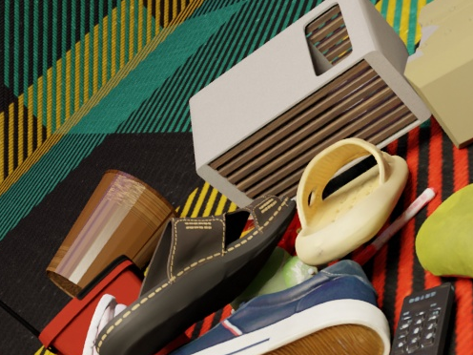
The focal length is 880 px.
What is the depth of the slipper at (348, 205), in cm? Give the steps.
Edge pixels: (340, 140), (340, 259)
True span across the line of sight ≈ 11.4 cm
Span in the image = 259 - 140 = 119 px
Distance = focal length · true span / span in the image = 880 · 11.4 / 119 = 84.3 cm
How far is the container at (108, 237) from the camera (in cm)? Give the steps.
Edge pixels: (141, 179), (69, 296)
True span across the line of sight ≈ 19.5 cm
Span in the image = √((141 - 69)² + (296 - 179)²) = 137 px
Distance = focal length · true span / span in the image = 880 · 19.5 / 137 = 125.3 cm
